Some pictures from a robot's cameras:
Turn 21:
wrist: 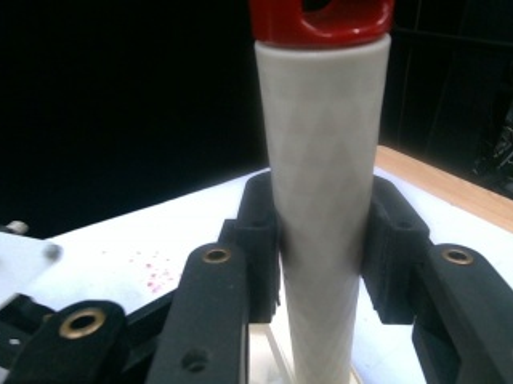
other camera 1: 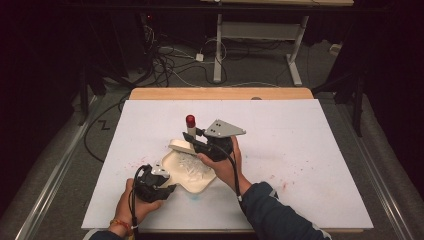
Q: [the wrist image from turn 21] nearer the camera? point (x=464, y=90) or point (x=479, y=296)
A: Point (x=479, y=296).
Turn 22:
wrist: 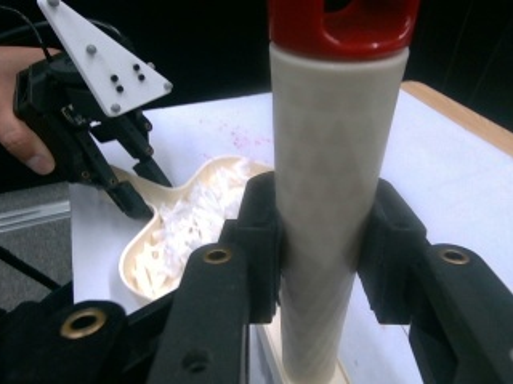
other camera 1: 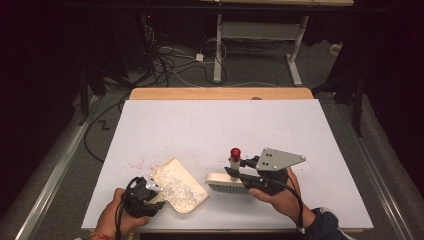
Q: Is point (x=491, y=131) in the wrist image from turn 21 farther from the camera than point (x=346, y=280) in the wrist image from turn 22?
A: Yep.
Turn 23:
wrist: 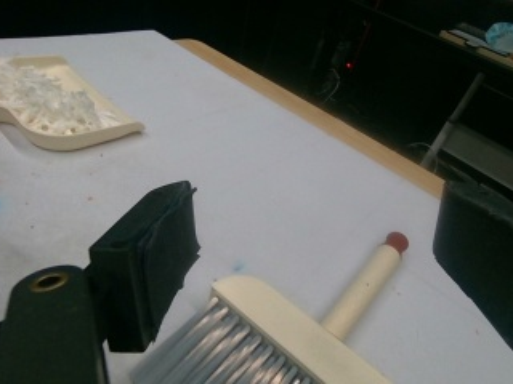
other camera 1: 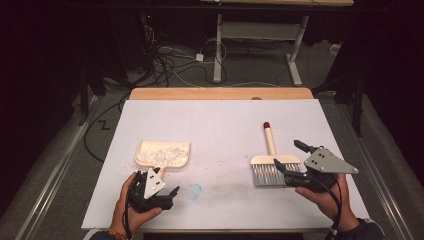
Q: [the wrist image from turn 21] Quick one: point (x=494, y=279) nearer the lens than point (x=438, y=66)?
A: Yep.
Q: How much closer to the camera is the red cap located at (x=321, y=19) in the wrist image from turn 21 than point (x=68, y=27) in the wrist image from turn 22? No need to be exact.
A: 14 cm.
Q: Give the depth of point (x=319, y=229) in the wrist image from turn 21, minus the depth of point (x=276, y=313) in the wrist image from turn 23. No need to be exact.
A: -15 cm.
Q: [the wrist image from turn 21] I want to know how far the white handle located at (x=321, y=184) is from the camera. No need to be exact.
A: 7 cm.
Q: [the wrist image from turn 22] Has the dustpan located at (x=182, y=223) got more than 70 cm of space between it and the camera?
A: Nope.
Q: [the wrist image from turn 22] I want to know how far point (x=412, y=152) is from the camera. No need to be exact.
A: 42 cm.
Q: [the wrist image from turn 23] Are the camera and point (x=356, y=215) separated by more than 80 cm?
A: Nope.
